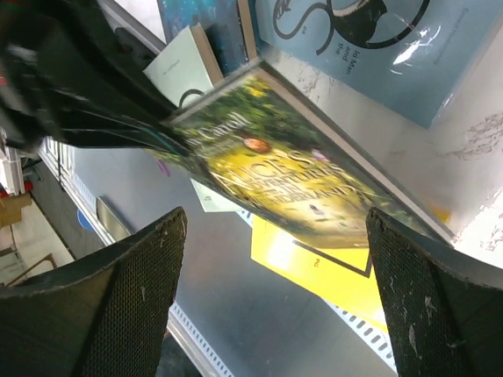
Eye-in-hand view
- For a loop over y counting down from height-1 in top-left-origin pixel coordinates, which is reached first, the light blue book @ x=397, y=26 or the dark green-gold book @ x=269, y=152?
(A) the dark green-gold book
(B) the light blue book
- A
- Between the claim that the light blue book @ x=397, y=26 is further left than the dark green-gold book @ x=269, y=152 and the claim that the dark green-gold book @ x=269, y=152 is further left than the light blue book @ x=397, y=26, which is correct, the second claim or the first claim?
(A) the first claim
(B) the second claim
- B
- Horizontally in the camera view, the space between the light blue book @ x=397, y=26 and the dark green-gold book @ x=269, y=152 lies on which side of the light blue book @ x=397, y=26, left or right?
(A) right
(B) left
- B
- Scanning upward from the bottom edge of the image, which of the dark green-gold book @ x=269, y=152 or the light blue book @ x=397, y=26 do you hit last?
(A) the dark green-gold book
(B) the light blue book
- B
